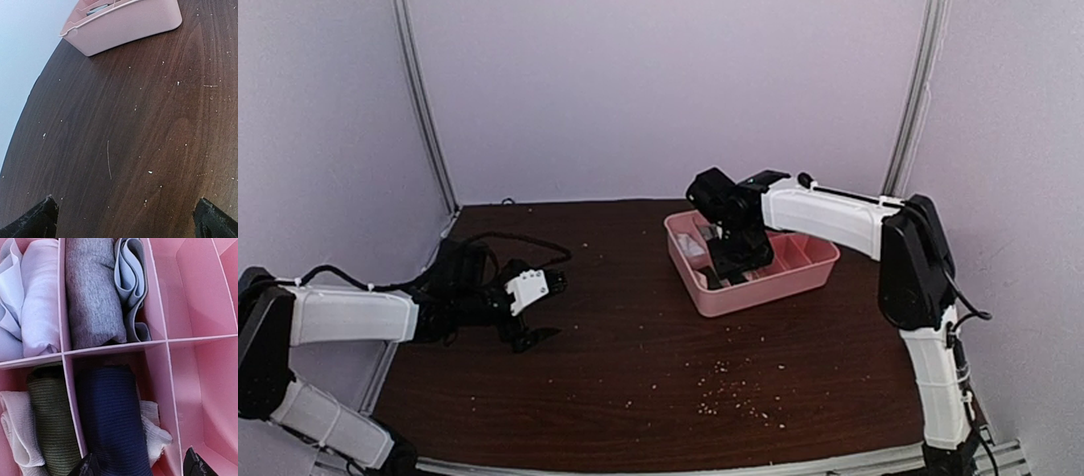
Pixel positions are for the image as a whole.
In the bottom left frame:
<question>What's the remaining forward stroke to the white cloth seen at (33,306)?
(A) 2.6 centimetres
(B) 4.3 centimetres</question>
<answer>(B) 4.3 centimetres</answer>
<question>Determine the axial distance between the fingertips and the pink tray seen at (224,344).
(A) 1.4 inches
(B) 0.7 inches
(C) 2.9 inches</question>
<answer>(C) 2.9 inches</answer>
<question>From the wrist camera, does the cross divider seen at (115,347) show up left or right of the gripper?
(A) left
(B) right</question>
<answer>(A) left</answer>
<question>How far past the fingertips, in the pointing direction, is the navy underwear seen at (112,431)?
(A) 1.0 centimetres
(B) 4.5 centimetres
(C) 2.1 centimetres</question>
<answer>(C) 2.1 centimetres</answer>
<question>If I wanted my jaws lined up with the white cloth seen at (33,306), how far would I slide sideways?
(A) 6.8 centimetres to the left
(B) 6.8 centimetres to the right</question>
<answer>(A) 6.8 centimetres to the left</answer>
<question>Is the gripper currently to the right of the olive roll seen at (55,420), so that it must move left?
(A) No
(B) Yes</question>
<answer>(B) Yes</answer>
